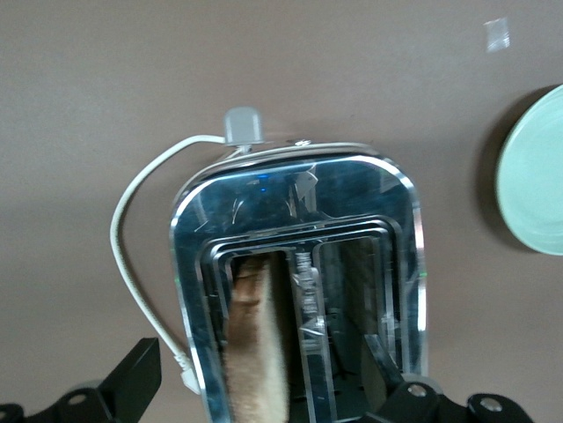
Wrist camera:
what correction lines the end effector up with the pale mint-green plate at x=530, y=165? horizontal and vertical
(Unit: millimeters) A rough figure will do. Answer in a sentence.
Pointing the fingers straight at the pale mint-green plate calls for a shift of 289 mm right and 99 mm up.
If the end effector travels 400 mm straight along where it's pointed, does it stop short of the pale mint-green plate? True or false?
false
